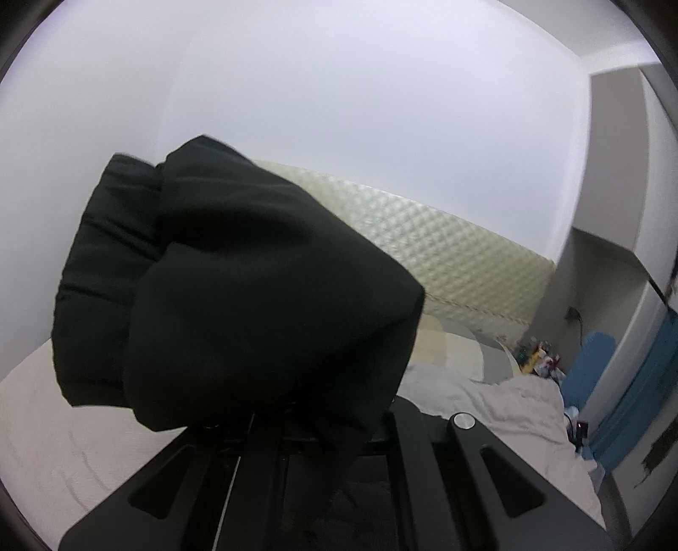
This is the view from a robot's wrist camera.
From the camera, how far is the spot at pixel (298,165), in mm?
1018 millimeters

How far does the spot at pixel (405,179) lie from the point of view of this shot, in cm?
100.3 centimeters

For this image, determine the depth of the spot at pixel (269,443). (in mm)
61 millimeters

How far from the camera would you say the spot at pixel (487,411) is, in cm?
60.2 centimeters

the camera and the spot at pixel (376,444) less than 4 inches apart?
Yes

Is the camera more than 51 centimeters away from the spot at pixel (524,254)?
Yes

